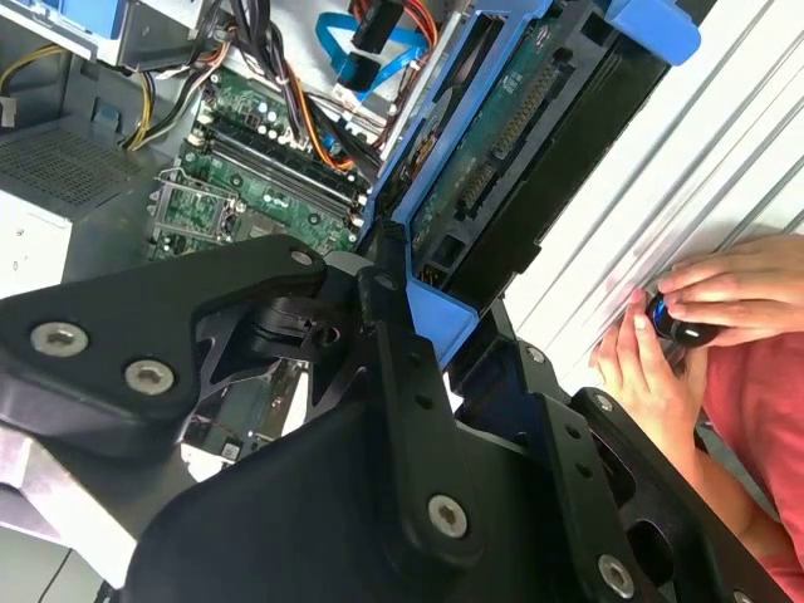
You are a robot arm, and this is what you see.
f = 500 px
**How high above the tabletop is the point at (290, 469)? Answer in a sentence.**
Its height is 0.394 metres.

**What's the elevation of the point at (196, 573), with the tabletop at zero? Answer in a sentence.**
It's 0.411 metres up.

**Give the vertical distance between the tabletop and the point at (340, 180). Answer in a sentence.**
Its height is 0.022 metres.

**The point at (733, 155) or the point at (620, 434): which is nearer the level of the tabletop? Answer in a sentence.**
It's the point at (733, 155).

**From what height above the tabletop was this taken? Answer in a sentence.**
It's 0.441 metres up.

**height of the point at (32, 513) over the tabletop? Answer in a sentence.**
Its height is 0.398 metres.

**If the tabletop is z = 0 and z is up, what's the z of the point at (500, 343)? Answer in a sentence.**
It's 0.338 metres up.

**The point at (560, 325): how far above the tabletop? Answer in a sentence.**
It's 0.000 metres up.

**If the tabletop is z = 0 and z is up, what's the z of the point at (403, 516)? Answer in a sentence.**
Its height is 0.402 metres.

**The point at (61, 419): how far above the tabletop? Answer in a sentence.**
It's 0.397 metres up.

